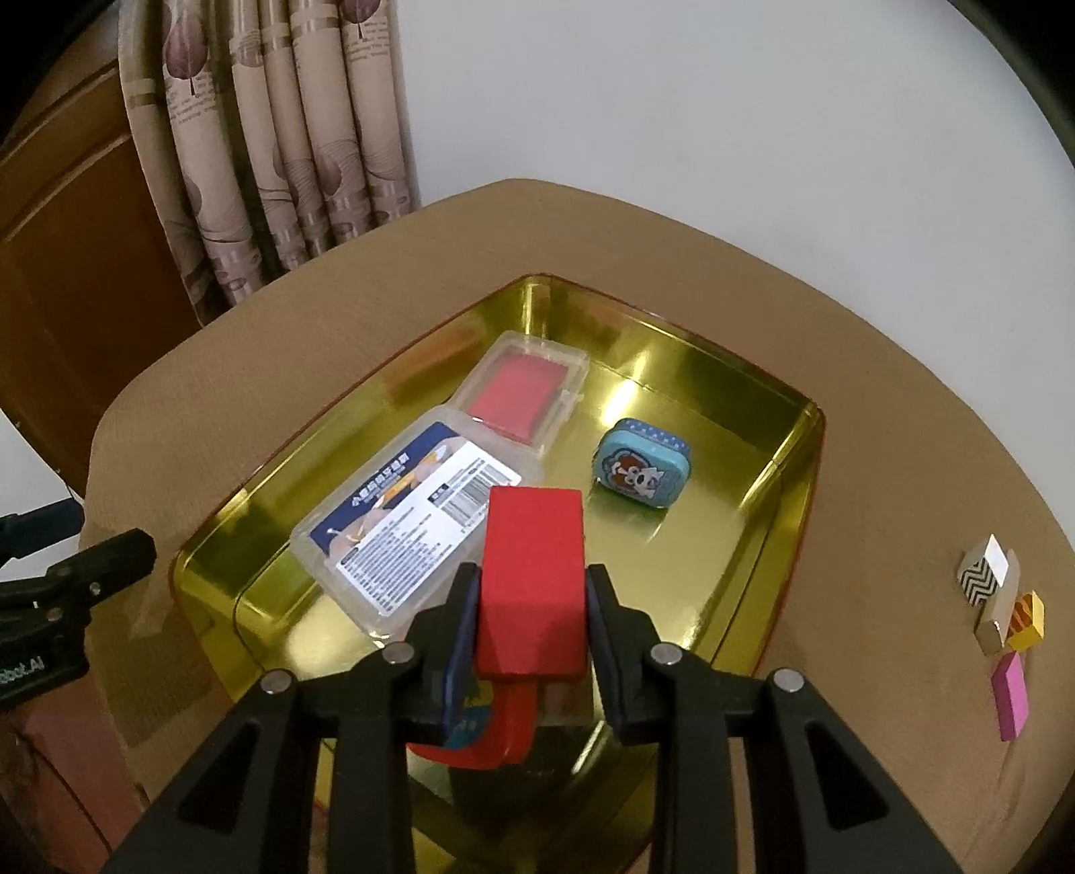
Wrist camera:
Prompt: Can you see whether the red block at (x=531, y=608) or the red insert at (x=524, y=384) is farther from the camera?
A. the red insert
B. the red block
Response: A.

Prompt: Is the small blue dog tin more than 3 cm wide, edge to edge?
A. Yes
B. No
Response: A.

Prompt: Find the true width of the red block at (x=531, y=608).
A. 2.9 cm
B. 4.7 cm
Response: A.

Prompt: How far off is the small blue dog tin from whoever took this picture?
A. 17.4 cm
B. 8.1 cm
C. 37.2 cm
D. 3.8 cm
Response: A.

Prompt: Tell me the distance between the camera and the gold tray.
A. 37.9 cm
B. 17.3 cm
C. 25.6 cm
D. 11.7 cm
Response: B.

